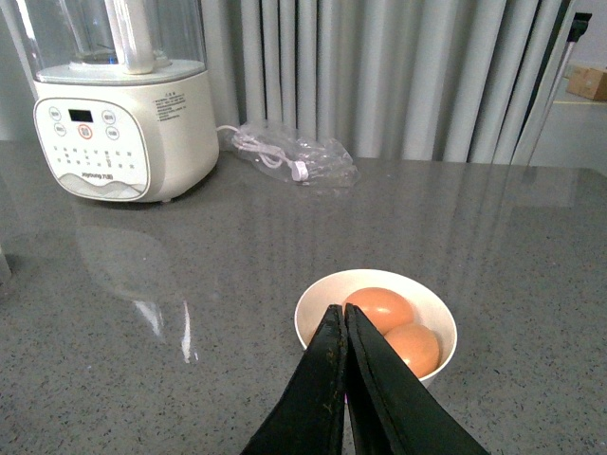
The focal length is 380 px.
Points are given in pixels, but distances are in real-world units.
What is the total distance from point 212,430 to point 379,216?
340 millimetres

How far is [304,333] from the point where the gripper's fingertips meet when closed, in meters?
0.187

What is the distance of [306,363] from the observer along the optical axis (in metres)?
0.075

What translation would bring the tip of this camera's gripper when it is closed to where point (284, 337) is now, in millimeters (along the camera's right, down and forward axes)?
(-25, 67, 221)

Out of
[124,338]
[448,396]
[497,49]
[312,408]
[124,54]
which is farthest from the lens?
[497,49]

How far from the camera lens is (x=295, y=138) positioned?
24.84 inches

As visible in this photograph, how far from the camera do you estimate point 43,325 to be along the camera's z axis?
33.1cm

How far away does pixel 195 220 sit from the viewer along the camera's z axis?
49.2 centimetres

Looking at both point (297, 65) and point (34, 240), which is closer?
point (34, 240)

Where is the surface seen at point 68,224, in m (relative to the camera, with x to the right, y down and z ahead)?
(-0.302, -0.011, 0.480)

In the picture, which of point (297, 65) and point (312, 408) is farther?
point (297, 65)

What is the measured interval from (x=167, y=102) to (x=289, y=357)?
341 millimetres

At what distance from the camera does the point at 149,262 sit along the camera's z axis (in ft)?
1.353

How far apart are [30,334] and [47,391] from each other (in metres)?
0.072

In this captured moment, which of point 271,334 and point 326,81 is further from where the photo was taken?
point 326,81

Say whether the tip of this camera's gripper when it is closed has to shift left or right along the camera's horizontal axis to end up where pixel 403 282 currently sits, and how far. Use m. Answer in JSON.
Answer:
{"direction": "right", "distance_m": 0.075}

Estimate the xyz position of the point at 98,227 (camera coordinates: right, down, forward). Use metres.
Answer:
(-0.260, -0.006, 0.473)

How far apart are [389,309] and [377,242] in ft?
0.546

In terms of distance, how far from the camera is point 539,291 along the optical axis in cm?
37.6

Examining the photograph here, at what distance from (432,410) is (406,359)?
19.9 cm

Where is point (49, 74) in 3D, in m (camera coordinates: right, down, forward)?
(-0.308, -0.191, 0.452)

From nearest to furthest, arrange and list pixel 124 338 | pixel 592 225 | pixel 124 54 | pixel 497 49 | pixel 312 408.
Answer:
pixel 312 408 → pixel 124 338 → pixel 124 54 → pixel 592 225 → pixel 497 49

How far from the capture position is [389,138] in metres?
0.715

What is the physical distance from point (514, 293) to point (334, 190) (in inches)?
11.37

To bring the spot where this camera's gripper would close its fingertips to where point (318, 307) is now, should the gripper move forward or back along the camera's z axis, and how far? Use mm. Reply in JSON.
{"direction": "forward", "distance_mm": 206}

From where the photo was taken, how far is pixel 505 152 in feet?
2.195

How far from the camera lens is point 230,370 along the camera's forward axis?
0.293 meters
